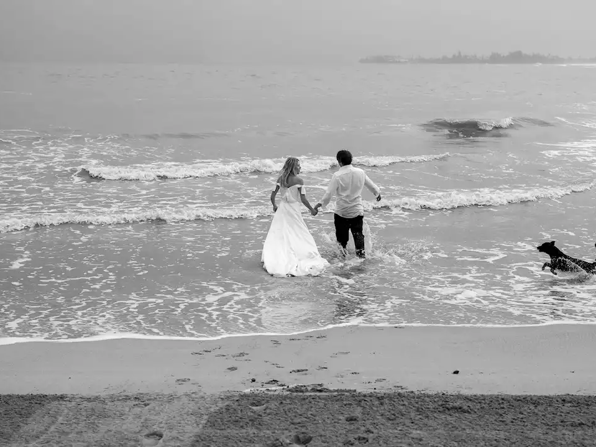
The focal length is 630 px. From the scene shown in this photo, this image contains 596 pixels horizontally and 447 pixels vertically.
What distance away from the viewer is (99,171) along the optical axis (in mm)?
17596

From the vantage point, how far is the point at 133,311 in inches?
287

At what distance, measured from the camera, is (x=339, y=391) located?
468cm

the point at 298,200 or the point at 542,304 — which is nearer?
the point at 542,304

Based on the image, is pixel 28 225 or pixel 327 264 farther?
pixel 28 225

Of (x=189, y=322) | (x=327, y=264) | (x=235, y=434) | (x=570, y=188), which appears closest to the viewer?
(x=235, y=434)

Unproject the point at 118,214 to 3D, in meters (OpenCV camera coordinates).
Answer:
(-3.66, -0.19, 12.92)

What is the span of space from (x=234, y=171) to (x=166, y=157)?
368 centimetres

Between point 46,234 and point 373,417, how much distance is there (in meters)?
9.07

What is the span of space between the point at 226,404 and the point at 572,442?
2.21m

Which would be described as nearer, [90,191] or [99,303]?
[99,303]

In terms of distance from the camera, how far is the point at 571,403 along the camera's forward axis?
169 inches

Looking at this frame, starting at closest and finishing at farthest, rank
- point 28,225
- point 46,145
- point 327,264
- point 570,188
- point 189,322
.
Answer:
point 189,322 → point 327,264 → point 28,225 → point 570,188 → point 46,145

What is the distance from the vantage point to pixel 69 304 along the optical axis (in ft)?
24.9

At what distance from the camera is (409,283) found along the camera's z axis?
8437mm

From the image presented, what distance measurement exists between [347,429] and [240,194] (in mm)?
11779

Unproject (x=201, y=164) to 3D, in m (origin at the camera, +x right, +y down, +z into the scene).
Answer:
(-2.99, -1.83, 19.62)

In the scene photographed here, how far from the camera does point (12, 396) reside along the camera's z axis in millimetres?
4539

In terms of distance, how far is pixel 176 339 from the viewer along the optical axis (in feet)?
20.6

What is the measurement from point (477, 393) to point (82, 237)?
27.6ft

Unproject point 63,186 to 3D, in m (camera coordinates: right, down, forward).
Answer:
(-5.97, -0.94, 16.18)

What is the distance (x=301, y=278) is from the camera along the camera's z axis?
874 centimetres

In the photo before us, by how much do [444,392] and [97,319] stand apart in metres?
4.07
